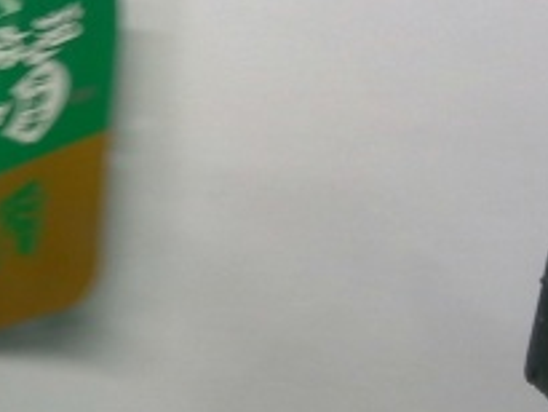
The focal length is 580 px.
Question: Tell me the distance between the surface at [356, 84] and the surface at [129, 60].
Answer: 3.6in

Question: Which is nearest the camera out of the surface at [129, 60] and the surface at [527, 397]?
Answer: The surface at [527, 397]

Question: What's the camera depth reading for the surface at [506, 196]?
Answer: 7.5in

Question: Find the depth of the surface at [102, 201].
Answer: 6.3in

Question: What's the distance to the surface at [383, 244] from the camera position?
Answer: 7.1in

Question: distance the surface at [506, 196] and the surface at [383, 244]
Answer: 1.7in

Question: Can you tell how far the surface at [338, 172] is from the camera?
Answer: 7.8in

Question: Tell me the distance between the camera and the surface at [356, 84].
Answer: 8.8in

